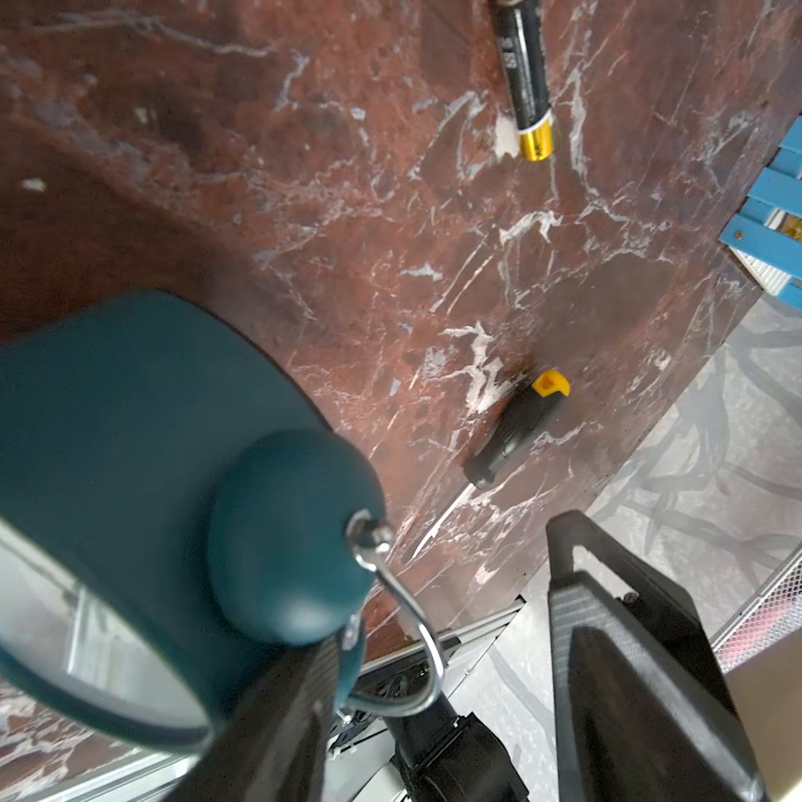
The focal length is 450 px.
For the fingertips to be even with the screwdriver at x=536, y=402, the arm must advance 18.7 cm.
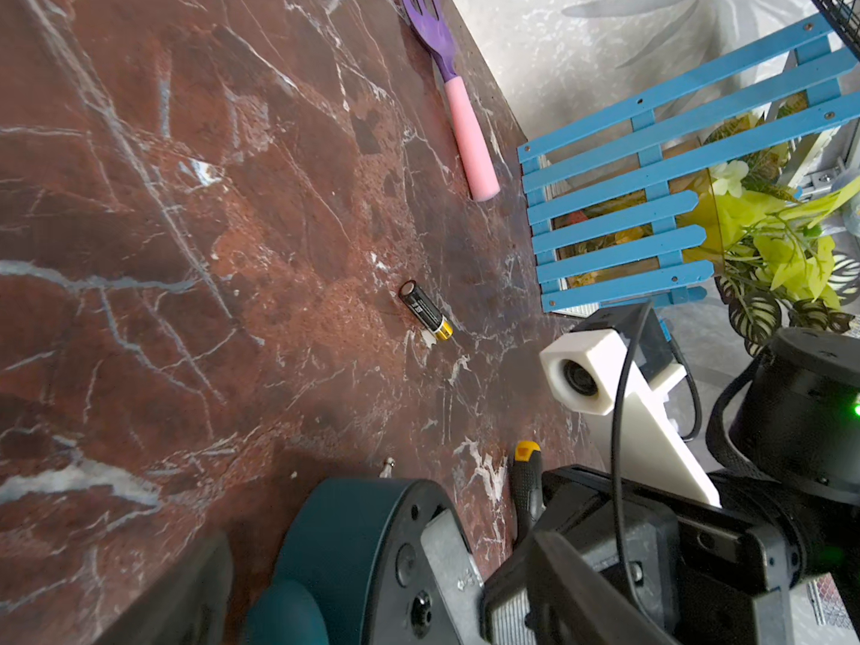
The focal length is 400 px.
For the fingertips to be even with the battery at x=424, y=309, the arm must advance 17.8 cm.
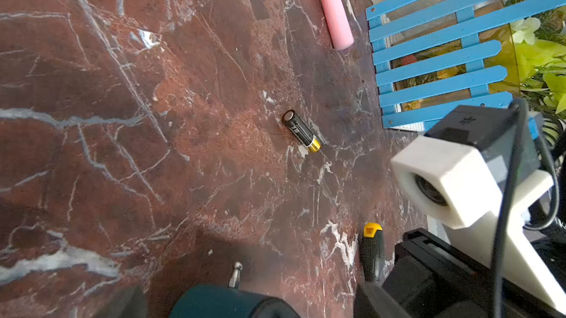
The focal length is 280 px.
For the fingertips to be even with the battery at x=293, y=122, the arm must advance 16.9 cm.
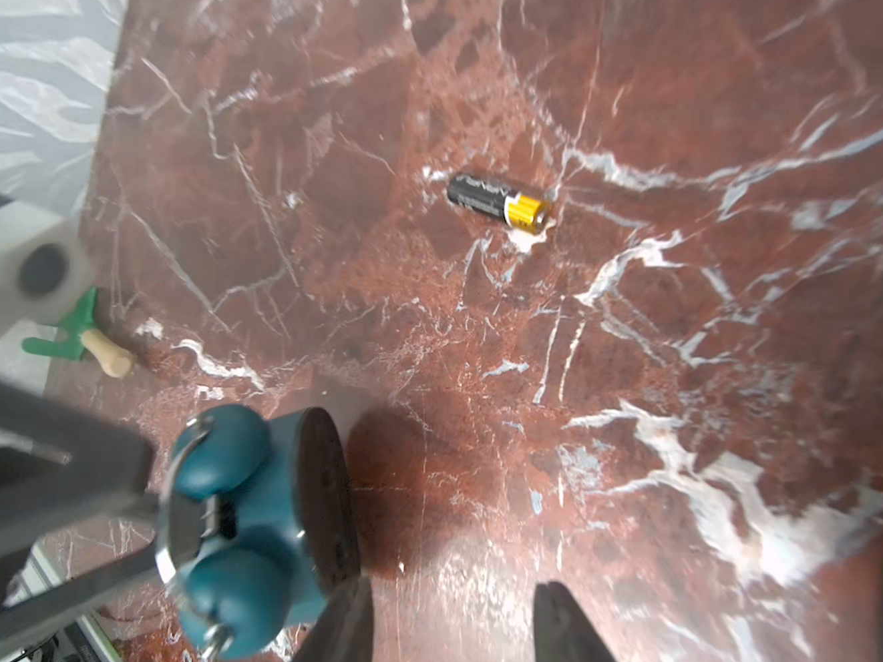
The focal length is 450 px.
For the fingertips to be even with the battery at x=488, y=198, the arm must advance 14.0 cm.
